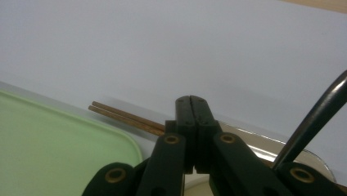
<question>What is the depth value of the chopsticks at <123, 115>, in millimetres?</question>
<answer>About 189 millimetres from the camera.</answer>
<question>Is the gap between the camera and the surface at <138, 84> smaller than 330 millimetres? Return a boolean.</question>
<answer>true</answer>
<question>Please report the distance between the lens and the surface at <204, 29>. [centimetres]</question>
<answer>Depth: 22.3 centimetres.</answer>
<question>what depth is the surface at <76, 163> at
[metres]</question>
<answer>Depth: 0.174 metres.</answer>
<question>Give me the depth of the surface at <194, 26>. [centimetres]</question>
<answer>Maybe 22.5 centimetres.</answer>
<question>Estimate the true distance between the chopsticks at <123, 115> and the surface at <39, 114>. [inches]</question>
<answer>They're about 3.7 inches apart.</answer>
